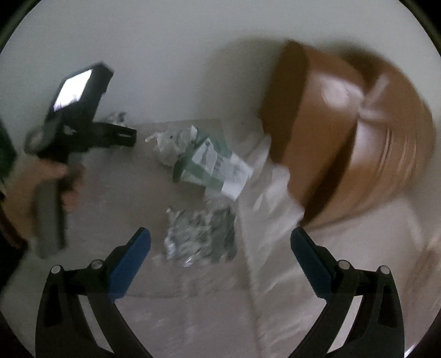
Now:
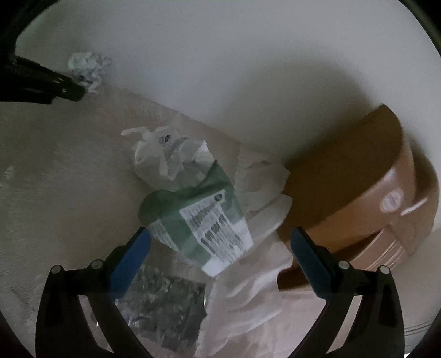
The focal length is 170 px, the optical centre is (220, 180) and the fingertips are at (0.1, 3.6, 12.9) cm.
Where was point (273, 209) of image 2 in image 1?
[260, 147]
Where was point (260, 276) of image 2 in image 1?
[270, 187]
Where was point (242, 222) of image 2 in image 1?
[235, 156]
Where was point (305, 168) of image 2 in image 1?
[268, 111]
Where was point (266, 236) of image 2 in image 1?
[263, 164]
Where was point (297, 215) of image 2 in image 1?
[277, 141]
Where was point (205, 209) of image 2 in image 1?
[204, 153]
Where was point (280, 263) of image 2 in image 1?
[282, 177]
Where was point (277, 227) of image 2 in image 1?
[267, 154]
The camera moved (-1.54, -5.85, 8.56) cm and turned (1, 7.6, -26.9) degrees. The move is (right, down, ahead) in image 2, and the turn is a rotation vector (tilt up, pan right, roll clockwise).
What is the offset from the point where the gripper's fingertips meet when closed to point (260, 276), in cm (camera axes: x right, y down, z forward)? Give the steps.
Same point in image 1: (270, 187)
Lens distortion: too large to triangulate
Depth ≈ 15.1 cm
Right of the camera ≈ 4.1 cm
Down from the camera ≈ 9.8 cm
From the fingertips = (right, down, depth) − fingertips = (4.1, 9.8, 15.1) − (0.1, 3.6, 12.9) = (4.0, 6.2, 2.2) cm
Between the fingers? no
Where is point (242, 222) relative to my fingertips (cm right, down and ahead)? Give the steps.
Same point in image 1: (235, 156)
Lens distortion: small
Without the rotation = (235, 156) rotated by (-1, -7.6, 26.9) degrees = (222, 163)
Parallax in y = 163 − 222 = -59 px
Pixels from centre = 163 − 180 = -17 px
Depth = (focal length × move down − pixels from centre × move ahead) ÷ parallax = (170 × (-5.85) − (-17) × 8.56) ÷ (-59) = (-994.5 − (-145.52)) ÷ (-59) = -848.98 ÷ (-59) = 14.4 cm
Right of the camera = (x − centre x) × depth ÷ focal length = (242 − 220) × 14.4 ÷ 170 = 1.9 cm
Down from the camera = (y − centre y) × depth ÷ focal length = (222 − 180) × 14.4 ÷ 170 = 3.6 cm
From the fingertips = (right, down, depth) − fingertips = (1.9, 3.6, 14.4) − (0.1, 3.6, 12.9) = (1.8, 0.0, 1.5) cm
Between the fingers? maybe
